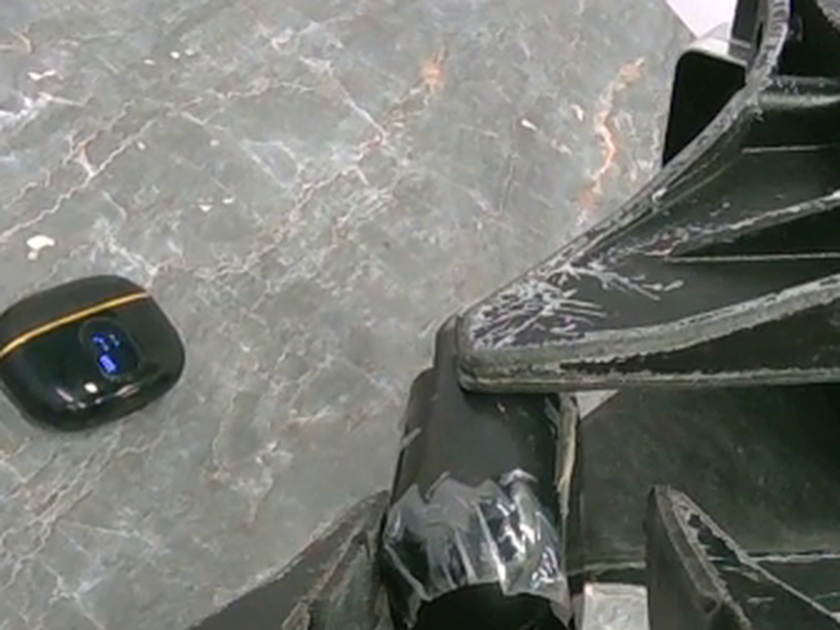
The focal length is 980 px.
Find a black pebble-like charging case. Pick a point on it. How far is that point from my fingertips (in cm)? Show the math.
Where the fingertips would meet: at (523, 518), depth ≈ 14.9 cm
Black pebble-like charging case: at (83, 353), depth ≈ 28.9 cm
Ahead = object depth - fingertip depth = 28.9 - 14.9 = 14.0 cm
Right of the fingertips ≈ -13.2 cm
Down from the fingertips ≈ -3.1 cm
Total distance = sqrt(ahead^2 + right^2 + down^2) = sqrt(14.0^2 + (-13.2)^2 + (-3.1)^2) = 19.5 cm
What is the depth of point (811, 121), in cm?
17.7
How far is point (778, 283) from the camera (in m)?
0.148
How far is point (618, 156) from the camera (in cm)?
55.1
